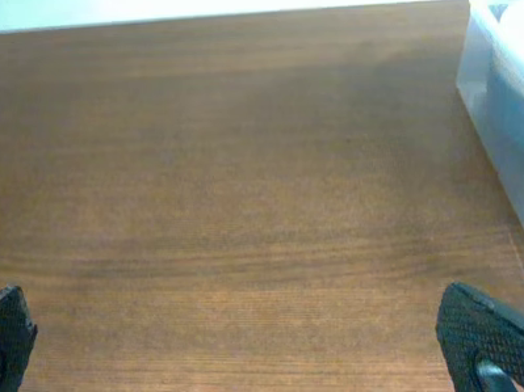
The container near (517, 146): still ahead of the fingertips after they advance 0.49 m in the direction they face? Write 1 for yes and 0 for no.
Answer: 0
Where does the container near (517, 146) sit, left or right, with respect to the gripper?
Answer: right
